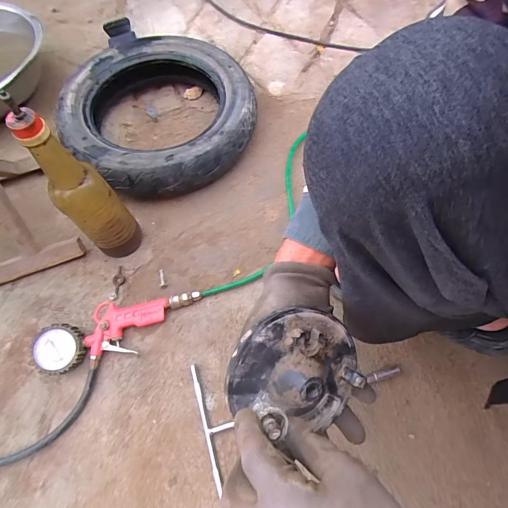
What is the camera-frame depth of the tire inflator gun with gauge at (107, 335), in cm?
53.0
